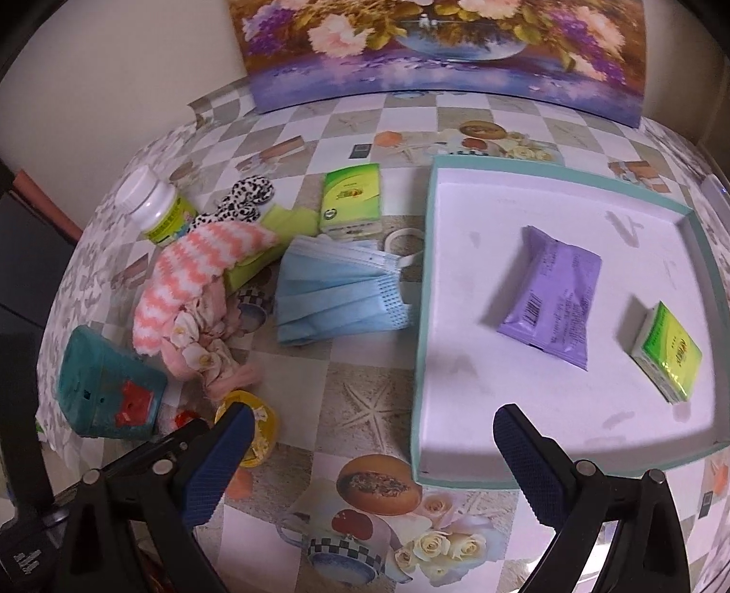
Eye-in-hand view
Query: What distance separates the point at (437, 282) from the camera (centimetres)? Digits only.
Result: 20.1
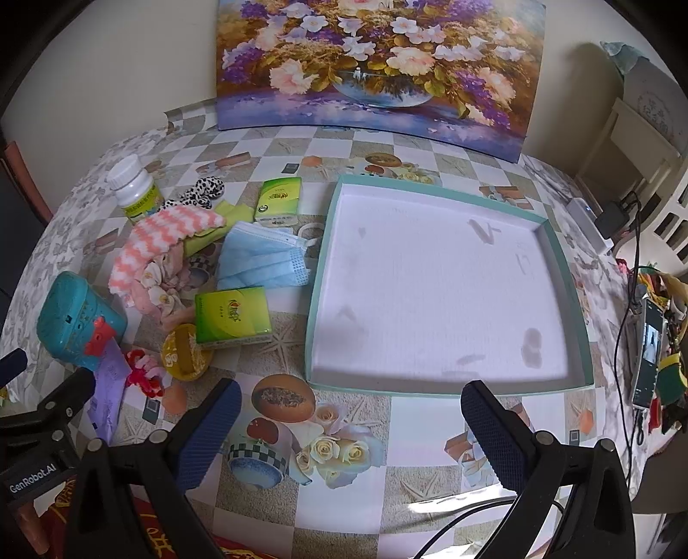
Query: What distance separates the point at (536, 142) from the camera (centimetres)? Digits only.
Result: 40.9
